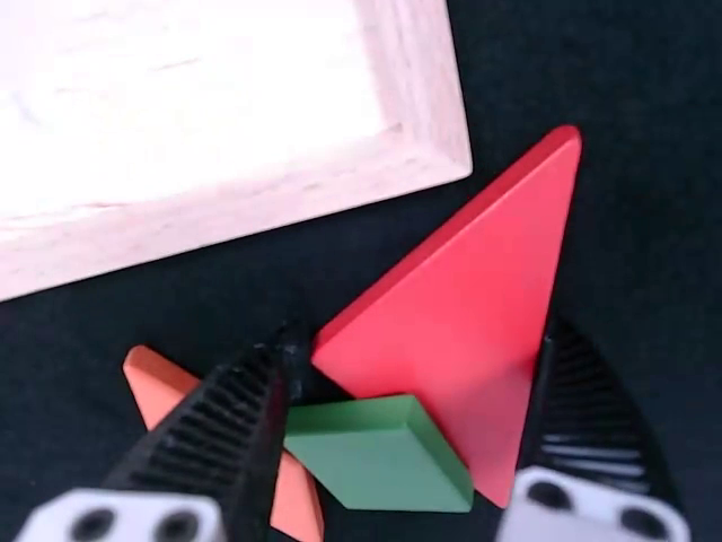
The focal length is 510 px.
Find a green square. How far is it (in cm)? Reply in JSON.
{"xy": [379, 449], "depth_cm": 11.6}
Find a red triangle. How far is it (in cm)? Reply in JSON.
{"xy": [474, 306], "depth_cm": 10.9}
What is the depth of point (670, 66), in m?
0.093
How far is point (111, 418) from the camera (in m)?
0.135
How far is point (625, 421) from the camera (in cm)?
8.7
